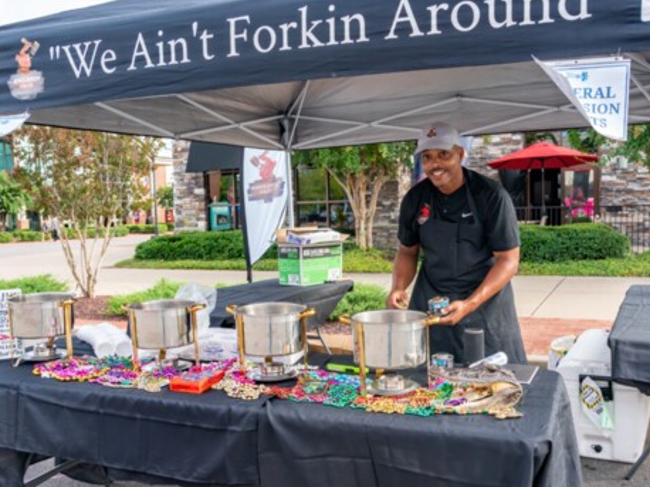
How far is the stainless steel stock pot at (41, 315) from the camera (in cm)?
272.9
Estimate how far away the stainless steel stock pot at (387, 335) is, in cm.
201.2
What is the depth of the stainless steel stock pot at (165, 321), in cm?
243.8
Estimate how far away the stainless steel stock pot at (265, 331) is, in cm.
220.1
